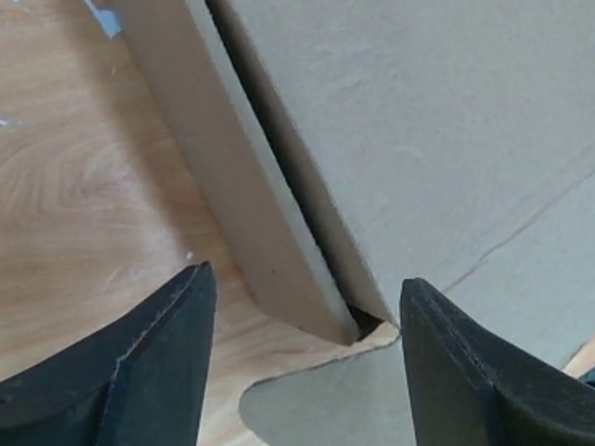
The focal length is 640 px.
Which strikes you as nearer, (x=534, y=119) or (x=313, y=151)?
(x=313, y=151)

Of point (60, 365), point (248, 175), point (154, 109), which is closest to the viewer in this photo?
point (60, 365)

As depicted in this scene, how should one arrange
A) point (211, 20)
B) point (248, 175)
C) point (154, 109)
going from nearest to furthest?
1. point (211, 20)
2. point (248, 175)
3. point (154, 109)

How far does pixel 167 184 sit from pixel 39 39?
0.206 ft

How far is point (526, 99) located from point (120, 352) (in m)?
0.162

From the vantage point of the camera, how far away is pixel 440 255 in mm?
189

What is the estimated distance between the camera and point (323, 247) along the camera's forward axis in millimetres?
189

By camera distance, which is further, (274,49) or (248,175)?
(248,175)

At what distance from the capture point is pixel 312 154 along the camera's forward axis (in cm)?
17.2

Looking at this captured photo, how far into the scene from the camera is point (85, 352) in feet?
0.313

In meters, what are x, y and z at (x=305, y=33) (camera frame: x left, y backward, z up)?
(-0.002, -0.174, 0.053)

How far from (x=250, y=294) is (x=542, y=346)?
0.351 ft

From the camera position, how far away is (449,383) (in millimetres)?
95

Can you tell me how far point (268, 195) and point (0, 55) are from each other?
3.77 inches

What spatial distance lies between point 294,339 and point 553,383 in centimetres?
17.8

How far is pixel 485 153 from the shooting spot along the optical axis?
19.7 cm

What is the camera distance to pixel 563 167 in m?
0.213

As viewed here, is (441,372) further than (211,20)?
No

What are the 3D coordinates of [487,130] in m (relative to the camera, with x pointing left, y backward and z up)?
(-0.060, -0.198, 0.029)

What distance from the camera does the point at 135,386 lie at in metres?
0.087

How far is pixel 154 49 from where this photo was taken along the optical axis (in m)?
0.199

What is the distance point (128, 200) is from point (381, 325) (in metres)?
0.096

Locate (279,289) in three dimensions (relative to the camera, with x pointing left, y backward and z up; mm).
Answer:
(6, -218, -23)
